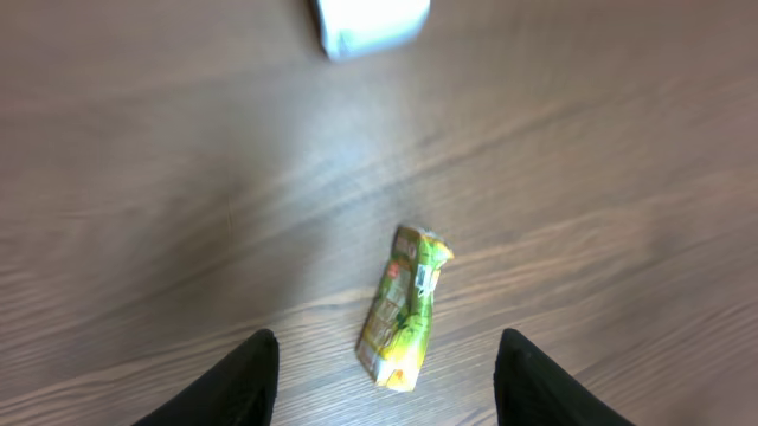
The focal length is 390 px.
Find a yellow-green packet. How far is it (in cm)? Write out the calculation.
Pixel: (391, 349)
Edge pixels: (379, 385), (428, 231)
Size in the image = √((428 − 379)² + (385 − 231)²) = 162 px
Physical size ≈ 13.3 cm
Distance = focal length × physical size ÷ size in the image = 390 × 13.3 ÷ 162 = 32.0 cm
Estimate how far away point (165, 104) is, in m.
0.319
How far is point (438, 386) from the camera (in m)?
0.388
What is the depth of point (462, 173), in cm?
38.0
